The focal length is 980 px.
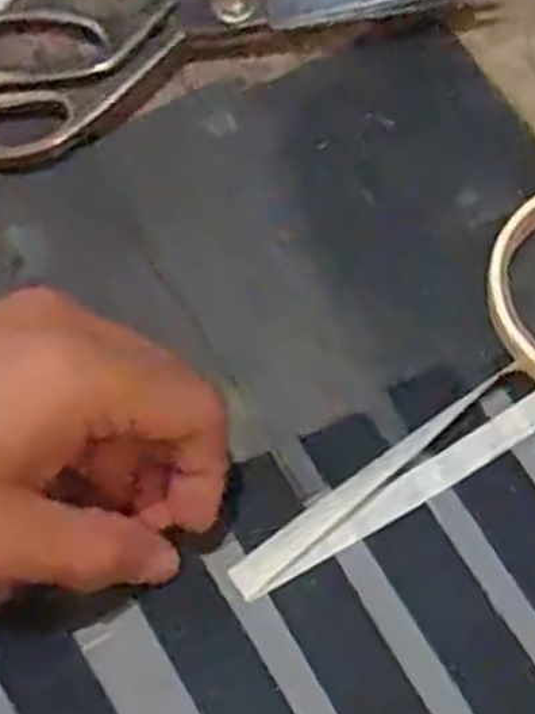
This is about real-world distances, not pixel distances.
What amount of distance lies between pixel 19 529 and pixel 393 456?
0.125 meters

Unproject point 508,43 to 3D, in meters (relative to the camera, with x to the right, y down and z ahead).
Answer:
(0.101, -0.130, 0.407)

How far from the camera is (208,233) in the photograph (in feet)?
1.297

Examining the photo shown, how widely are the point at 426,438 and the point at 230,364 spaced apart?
8.0 centimetres

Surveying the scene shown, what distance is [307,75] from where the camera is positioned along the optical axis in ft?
1.334

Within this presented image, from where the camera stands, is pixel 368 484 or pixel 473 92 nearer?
pixel 368 484

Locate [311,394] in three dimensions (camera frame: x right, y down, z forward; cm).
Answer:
(1.6, 1.4, 35.5)

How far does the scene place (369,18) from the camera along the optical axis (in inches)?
16.03

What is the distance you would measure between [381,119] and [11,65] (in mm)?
150

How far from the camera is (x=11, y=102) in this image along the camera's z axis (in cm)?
40.6

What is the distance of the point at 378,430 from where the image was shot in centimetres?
34.4

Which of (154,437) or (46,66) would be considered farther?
(46,66)

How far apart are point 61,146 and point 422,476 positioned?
19.3cm

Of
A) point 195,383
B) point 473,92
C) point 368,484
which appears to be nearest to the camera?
point 195,383

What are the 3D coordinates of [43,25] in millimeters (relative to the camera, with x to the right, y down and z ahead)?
(-89, -135, 422)

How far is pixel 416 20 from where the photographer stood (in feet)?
1.331

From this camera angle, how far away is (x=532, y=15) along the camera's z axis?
41.2 centimetres

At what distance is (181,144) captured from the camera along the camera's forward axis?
0.405 m

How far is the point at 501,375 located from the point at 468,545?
6.2 cm

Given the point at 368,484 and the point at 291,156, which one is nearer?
the point at 368,484

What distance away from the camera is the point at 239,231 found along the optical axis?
393 millimetres

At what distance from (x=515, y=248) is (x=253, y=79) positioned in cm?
13.1

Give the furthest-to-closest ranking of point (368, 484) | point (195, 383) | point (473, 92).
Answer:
point (473, 92)
point (368, 484)
point (195, 383)
